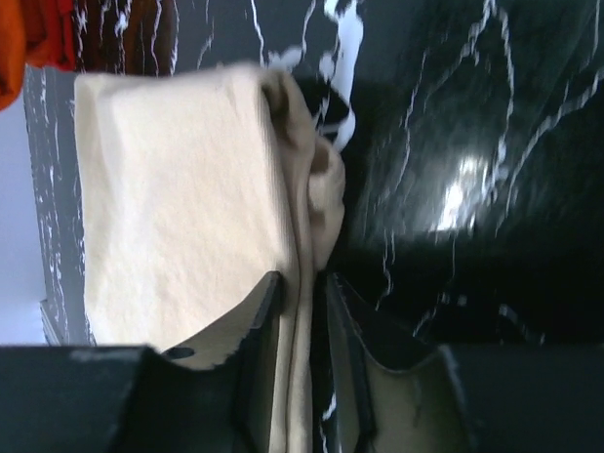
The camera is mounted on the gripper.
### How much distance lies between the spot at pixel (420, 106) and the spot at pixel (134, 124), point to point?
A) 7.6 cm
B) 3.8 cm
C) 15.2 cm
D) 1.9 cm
C

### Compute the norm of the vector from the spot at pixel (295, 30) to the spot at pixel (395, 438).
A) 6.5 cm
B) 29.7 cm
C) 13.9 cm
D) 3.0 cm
C

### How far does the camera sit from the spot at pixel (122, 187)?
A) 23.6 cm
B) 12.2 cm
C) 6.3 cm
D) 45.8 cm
A

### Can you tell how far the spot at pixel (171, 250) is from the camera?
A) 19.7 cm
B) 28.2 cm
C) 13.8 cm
A

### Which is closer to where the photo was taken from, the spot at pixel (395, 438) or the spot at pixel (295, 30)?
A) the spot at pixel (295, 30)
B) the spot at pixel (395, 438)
B

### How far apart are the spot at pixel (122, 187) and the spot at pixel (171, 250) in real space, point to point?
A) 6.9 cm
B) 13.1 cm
A

